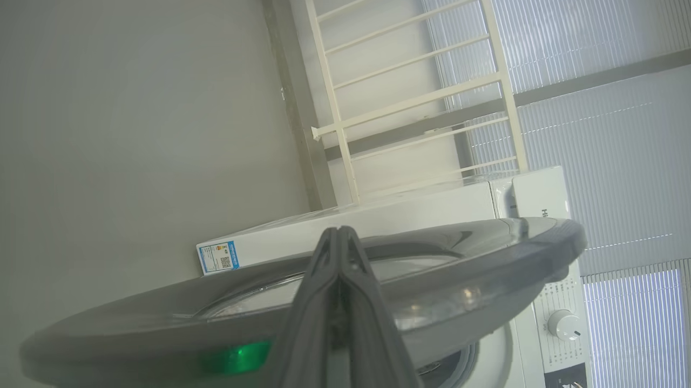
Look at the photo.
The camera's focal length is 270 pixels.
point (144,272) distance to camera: 53 cm.
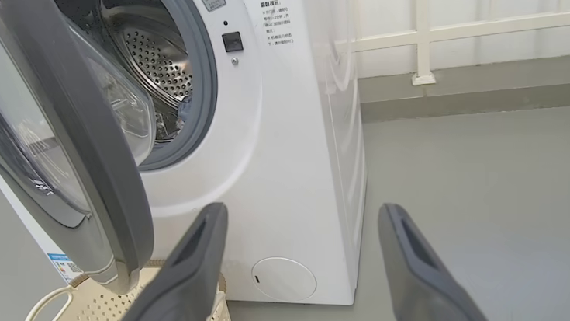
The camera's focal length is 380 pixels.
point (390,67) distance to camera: 124 cm.
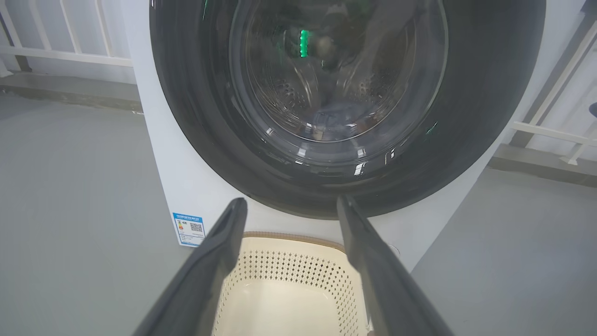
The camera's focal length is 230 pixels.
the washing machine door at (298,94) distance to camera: 36 cm.
